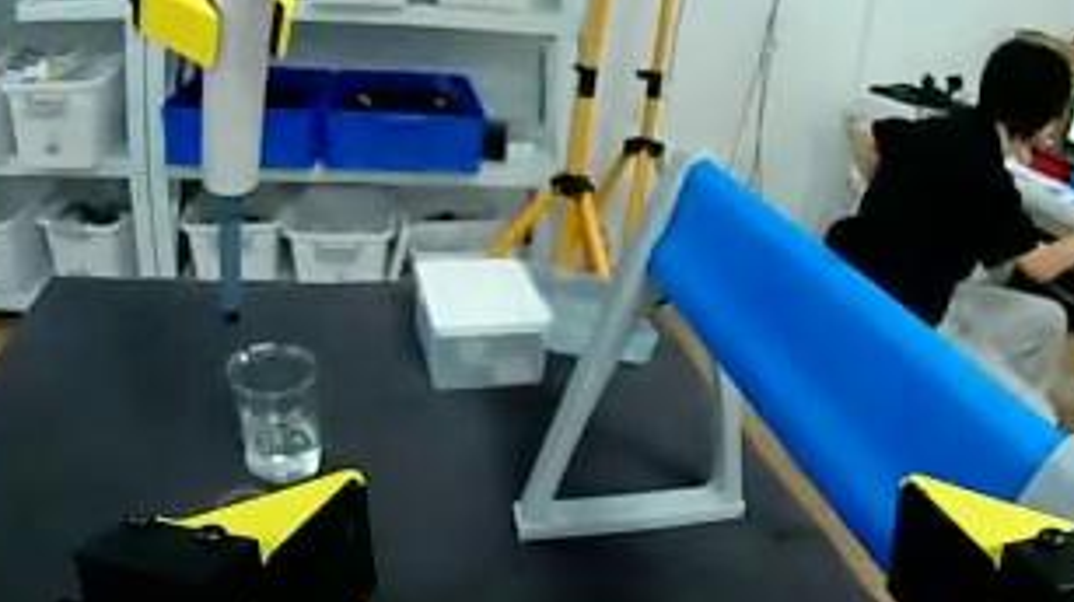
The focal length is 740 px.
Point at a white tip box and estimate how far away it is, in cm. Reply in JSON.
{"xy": [488, 320], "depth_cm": 61.5}
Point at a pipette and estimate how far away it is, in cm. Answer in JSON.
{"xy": [243, 40], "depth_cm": 22.5}
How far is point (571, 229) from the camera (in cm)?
199.0
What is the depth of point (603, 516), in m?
0.481
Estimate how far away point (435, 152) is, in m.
1.815
